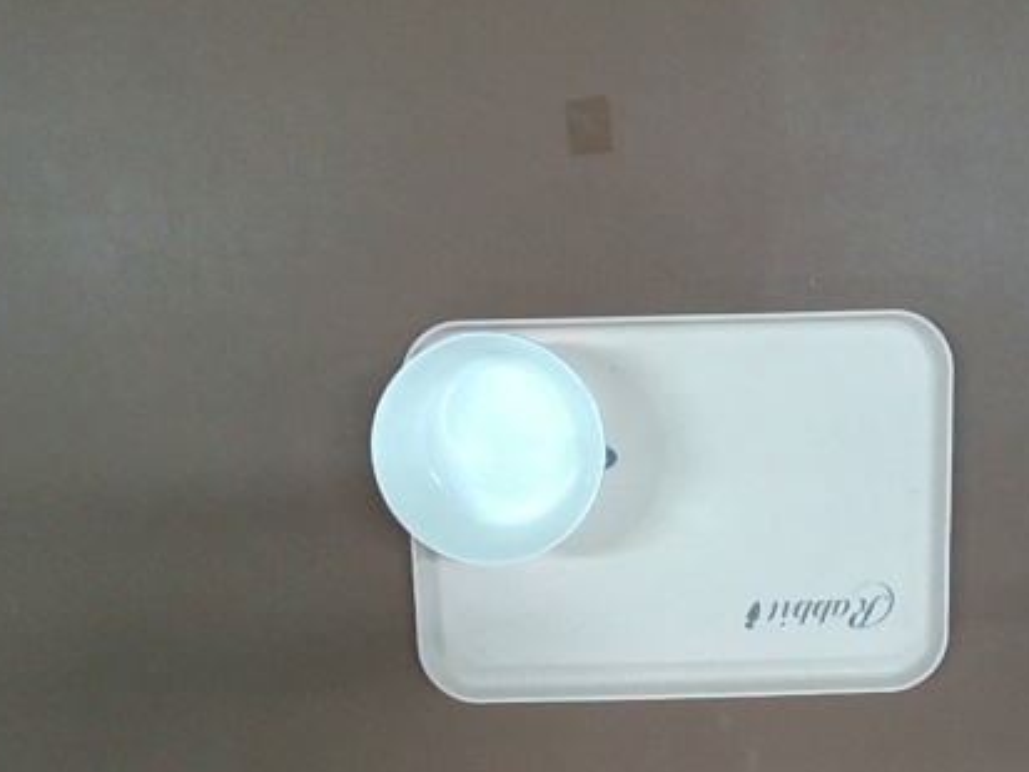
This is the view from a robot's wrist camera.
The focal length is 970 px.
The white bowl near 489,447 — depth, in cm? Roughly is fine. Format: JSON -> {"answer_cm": 53}
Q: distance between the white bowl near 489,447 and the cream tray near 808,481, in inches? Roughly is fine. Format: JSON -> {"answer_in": 7}
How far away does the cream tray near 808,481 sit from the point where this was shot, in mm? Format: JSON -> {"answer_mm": 551}
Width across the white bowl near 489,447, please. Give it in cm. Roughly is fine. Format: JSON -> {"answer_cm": 12}
